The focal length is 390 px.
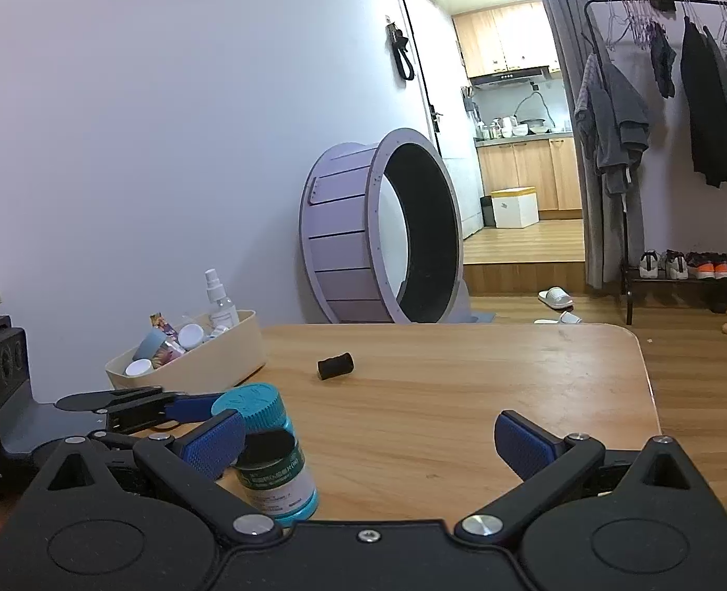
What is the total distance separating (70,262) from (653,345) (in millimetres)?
1915

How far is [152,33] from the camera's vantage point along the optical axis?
87.5cm

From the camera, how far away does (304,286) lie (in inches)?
58.13

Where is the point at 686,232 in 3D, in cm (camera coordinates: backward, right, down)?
(-139.2, 155.2, -33.5)

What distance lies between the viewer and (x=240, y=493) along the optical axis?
0.259 m

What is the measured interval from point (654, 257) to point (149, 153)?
195.5 cm

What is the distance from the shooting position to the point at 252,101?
1.238m

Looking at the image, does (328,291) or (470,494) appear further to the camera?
(328,291)

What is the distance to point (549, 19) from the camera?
1.448 metres

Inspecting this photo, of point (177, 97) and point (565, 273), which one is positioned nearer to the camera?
point (177, 97)

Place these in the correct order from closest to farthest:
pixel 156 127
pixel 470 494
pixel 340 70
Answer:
pixel 470 494 < pixel 156 127 < pixel 340 70

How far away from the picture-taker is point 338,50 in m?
1.640

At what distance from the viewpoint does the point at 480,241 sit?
2.744 metres

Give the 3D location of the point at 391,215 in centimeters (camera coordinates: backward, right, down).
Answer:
(-187.4, 13.7, -38.9)

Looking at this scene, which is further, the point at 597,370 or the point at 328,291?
the point at 328,291

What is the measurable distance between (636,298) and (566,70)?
1.148 m

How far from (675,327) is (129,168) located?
80.50 inches

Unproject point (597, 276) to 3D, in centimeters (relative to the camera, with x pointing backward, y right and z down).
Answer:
(-167.0, 114.2, -11.0)

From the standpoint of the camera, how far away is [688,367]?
0.998 meters

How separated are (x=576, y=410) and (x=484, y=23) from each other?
3984 millimetres

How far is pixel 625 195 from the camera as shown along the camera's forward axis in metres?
1.456

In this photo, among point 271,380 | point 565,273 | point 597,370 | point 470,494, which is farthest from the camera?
point 565,273

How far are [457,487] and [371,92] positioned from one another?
79.85 inches
